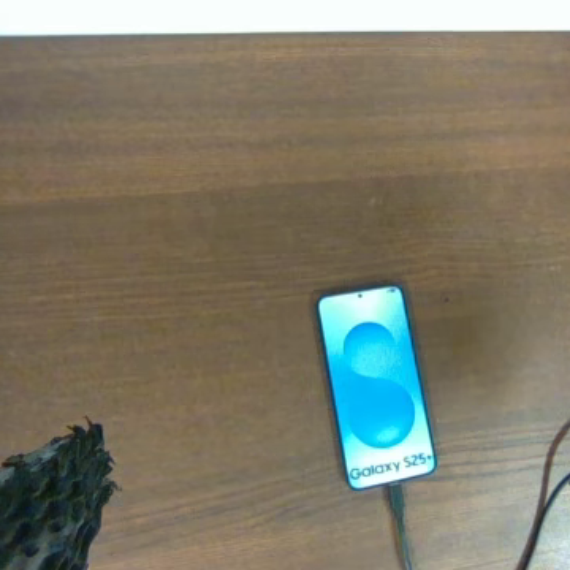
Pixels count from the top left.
If the camera wanted to lean toward the phone, which way would it lean, left or right? Answer: right
If the camera had to dodge the phone, which way should it dodge, left or right? Answer: left
